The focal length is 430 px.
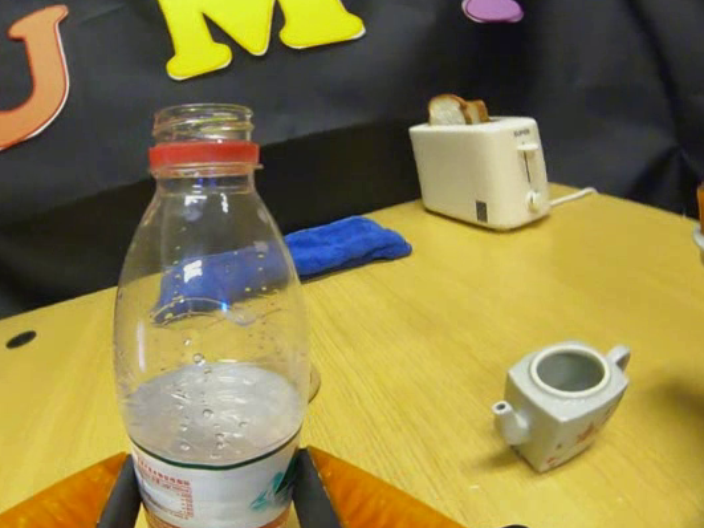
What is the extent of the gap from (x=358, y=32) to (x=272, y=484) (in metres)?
0.693

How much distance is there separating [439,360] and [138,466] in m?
0.236

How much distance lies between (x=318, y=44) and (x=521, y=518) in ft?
2.171

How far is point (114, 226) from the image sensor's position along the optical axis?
536mm

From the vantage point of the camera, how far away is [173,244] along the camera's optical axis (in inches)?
3.66

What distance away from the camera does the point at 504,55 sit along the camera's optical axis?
674 mm

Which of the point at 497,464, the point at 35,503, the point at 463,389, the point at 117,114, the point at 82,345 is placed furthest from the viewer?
the point at 117,114

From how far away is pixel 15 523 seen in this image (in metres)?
0.061

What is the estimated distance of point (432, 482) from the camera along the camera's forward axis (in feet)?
0.620

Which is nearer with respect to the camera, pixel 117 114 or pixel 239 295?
pixel 239 295

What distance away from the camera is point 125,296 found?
0.094 metres

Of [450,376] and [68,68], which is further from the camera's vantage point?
[68,68]

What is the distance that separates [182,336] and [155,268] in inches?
0.77

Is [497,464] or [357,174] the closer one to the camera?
[497,464]

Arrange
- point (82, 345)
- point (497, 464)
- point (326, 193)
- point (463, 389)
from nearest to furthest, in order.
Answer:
point (497, 464)
point (463, 389)
point (82, 345)
point (326, 193)

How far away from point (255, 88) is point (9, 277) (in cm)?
51.3

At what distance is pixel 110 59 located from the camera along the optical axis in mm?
470

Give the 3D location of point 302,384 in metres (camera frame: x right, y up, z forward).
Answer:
(-0.012, -0.038, 0.113)

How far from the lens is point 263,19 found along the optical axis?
1.728 feet

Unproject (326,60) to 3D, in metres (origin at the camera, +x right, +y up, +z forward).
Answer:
(-0.016, 0.348, 0.579)

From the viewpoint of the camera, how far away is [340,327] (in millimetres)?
367

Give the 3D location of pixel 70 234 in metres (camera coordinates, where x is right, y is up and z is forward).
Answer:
(-0.404, 0.056, 0.517)

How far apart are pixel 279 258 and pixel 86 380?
0.328 meters
